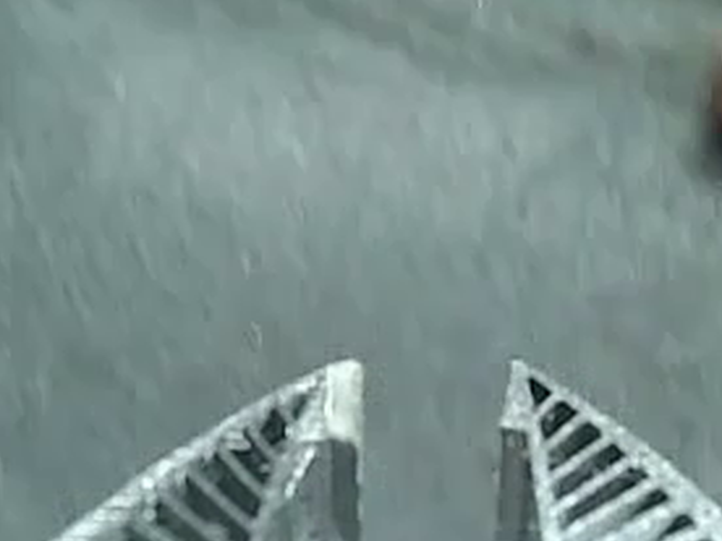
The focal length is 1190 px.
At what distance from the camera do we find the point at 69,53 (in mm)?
194

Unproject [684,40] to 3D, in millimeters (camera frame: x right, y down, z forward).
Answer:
(56, -40, 201)

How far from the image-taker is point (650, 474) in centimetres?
10.4

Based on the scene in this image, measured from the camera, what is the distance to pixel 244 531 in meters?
0.105

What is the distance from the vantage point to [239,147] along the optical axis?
191mm

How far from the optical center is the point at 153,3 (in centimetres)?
19.8

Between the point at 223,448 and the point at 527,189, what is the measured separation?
8.9cm

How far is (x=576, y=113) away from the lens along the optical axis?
0.195m

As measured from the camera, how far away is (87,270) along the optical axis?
183 mm

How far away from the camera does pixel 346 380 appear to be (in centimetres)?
13.5

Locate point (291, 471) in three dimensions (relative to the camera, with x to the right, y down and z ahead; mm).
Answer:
(-7, 19, 115)

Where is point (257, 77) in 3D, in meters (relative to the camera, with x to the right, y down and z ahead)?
(-0.017, -0.032, 0.195)

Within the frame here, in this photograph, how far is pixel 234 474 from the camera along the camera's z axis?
0.373ft
